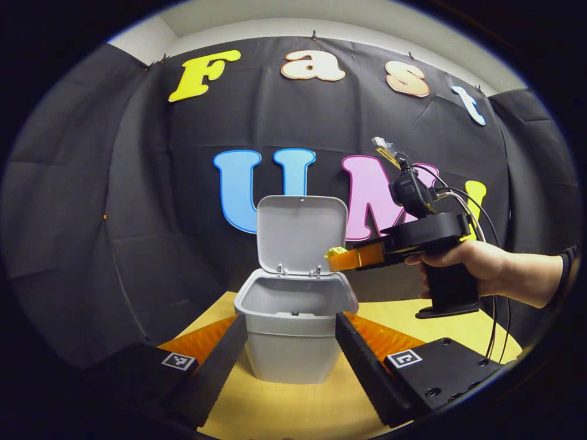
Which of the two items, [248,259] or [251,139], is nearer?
[251,139]

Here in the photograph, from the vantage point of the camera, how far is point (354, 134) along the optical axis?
0.565m

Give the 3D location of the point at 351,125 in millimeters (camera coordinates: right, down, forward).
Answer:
(193, -357, 559)

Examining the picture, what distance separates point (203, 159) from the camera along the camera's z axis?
0.598m

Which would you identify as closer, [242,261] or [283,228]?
[283,228]

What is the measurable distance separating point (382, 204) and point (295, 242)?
1.157 feet

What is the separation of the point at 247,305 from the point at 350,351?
0.968ft

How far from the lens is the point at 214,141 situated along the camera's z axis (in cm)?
58.0

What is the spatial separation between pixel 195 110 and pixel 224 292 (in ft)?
2.778

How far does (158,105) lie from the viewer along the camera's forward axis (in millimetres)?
530

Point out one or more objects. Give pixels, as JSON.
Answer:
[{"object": "desktop", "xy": [296, 409]}]

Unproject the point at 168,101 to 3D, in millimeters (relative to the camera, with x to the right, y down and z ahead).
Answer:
(-505, -560, 530)

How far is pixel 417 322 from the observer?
0.540 metres

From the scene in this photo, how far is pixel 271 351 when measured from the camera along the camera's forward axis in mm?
264

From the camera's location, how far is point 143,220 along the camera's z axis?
611mm

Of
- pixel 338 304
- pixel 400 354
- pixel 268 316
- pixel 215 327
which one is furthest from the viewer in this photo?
pixel 338 304

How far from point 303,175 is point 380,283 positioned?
1.830 feet

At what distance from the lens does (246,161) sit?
1.935ft
